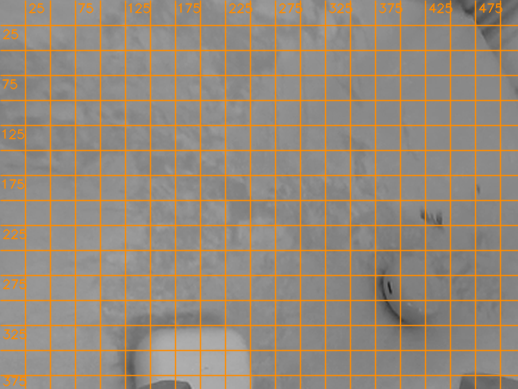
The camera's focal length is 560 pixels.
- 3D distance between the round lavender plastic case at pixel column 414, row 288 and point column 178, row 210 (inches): 6.9
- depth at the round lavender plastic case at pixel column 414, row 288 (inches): 15.4
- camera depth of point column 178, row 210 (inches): 13.2
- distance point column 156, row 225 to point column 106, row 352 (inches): 3.0
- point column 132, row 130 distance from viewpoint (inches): 13.6
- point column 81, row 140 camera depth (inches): 12.7
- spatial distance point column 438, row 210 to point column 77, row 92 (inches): 12.4
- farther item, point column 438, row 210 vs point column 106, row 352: point column 438, row 210
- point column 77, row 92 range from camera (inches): 13.3
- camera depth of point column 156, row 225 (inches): 12.7
